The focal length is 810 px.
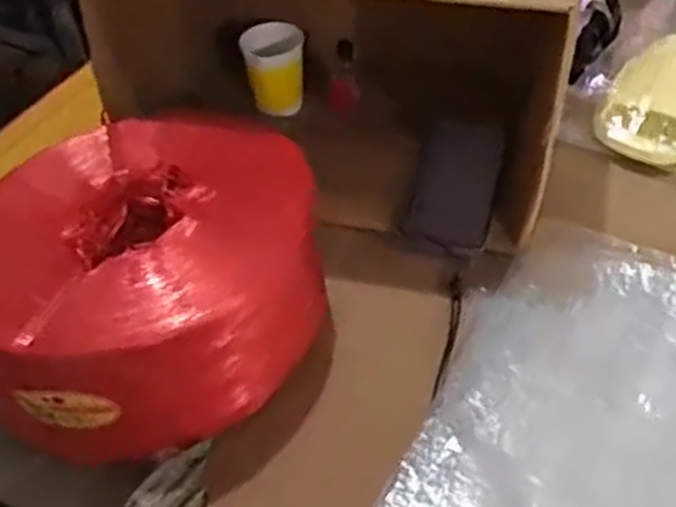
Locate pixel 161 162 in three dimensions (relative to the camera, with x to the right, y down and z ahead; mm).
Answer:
(-141, -73, 649)

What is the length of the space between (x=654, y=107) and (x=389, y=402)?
0.416m

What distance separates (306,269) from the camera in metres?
0.636

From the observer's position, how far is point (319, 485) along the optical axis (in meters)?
0.704

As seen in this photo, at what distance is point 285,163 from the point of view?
0.595 meters

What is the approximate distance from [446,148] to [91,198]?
315 mm

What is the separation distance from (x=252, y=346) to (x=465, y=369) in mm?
162

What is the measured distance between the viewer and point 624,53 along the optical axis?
0.953 m

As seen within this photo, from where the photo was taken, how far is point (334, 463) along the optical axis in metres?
0.707

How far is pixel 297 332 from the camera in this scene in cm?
64.1

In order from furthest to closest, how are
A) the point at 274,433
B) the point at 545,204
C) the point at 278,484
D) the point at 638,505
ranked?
the point at 545,204, the point at 278,484, the point at 274,433, the point at 638,505

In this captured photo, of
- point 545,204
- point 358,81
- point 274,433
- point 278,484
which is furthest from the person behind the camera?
point 358,81

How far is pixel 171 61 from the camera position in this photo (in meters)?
0.758

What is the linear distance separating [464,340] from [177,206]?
0.247 meters

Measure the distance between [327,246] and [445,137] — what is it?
0.487 feet

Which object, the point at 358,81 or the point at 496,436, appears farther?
the point at 358,81

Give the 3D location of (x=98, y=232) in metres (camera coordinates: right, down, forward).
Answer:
(-0.191, -0.017, 0.647)

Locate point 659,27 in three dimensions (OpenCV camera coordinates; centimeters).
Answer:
(37.0, -26.0, 93.6)

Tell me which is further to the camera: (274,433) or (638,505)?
(274,433)

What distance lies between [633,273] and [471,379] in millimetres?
185

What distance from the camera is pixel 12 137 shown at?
955 millimetres

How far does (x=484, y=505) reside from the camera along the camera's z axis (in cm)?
54.6

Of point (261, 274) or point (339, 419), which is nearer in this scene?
point (261, 274)
